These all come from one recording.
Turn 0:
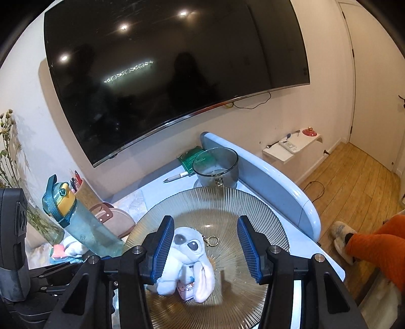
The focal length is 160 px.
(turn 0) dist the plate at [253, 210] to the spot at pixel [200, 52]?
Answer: 396 mm
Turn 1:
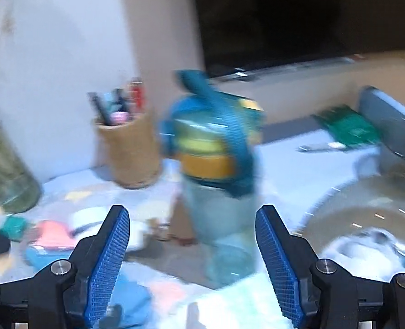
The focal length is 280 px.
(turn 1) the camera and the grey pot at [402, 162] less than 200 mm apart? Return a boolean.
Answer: false
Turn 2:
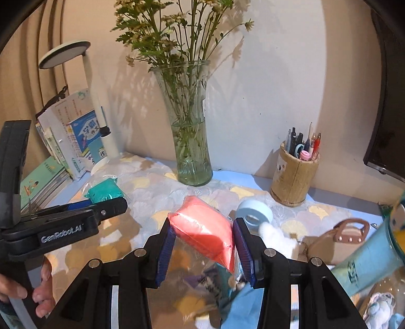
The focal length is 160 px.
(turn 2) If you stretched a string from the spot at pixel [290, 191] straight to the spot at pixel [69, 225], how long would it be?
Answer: 342 mm
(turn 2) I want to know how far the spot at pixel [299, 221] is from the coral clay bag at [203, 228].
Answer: 261 mm
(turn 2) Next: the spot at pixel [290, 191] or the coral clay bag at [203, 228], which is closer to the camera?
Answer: the coral clay bag at [203, 228]
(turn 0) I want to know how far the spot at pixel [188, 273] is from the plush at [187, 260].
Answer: 21 mm
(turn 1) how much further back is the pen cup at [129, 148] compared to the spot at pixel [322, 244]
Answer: 99 mm
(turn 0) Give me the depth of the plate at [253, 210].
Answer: 269 mm
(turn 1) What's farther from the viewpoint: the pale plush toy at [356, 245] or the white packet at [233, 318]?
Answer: the pale plush toy
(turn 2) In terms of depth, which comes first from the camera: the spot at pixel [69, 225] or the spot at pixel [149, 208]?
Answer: the spot at pixel [69, 225]
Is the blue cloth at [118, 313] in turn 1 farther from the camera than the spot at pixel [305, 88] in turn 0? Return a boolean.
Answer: false
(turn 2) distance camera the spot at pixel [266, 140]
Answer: 348 mm
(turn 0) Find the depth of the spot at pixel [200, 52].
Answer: 305 mm
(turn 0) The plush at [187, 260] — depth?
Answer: 215 mm
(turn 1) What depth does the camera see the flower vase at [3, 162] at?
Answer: 396 mm
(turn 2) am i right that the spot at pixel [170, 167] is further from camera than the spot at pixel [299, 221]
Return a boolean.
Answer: true
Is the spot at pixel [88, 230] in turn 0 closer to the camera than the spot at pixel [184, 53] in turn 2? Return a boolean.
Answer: true
